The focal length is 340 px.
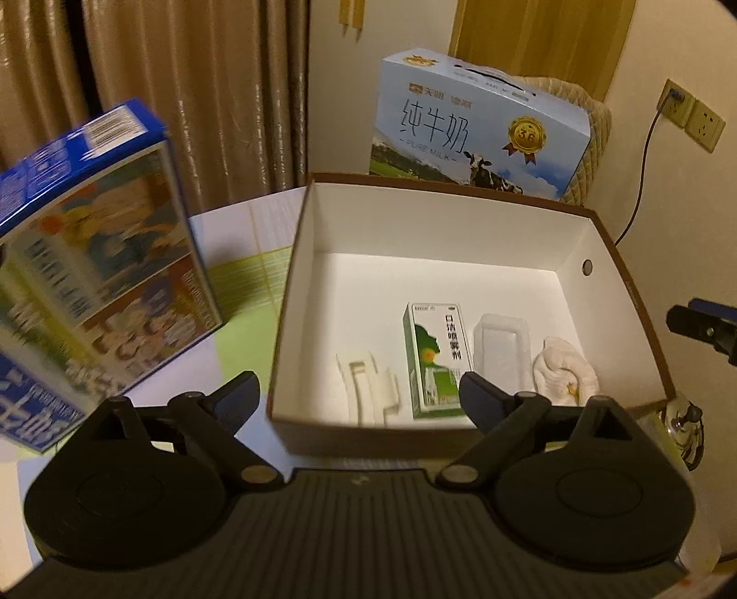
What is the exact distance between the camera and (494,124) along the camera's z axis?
35.7 cm

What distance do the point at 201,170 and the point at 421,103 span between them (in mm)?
1149

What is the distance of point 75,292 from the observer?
0.595ft

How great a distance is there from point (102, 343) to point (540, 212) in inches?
18.24

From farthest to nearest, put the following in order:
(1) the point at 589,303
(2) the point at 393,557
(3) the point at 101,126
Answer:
(1) the point at 589,303 > (3) the point at 101,126 > (2) the point at 393,557

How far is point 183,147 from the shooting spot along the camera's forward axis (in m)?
1.11

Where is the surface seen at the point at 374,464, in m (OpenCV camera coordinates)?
(0.012, 0.151, 0.276)

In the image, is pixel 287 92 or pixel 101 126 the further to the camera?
pixel 287 92

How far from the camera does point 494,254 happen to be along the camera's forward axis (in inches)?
16.30

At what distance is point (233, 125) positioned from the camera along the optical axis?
1168 mm

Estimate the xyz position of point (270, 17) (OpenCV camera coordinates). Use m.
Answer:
(-0.294, -0.894, 0.822)

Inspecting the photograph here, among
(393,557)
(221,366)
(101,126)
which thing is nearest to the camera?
(393,557)

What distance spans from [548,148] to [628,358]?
0.26 m

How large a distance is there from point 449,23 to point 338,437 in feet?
1.84

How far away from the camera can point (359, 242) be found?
0.41m

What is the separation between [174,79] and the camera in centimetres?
88.8

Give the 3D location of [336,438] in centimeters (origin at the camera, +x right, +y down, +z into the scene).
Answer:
(-1.5, 9.2, 20.3)

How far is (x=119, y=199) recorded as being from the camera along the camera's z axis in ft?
0.57

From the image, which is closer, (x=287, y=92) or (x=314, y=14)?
(x=314, y=14)

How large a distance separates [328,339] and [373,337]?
47 mm

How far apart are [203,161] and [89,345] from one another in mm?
1230

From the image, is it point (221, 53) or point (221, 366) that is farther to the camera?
point (221, 53)

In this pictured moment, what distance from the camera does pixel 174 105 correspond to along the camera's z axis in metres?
0.97
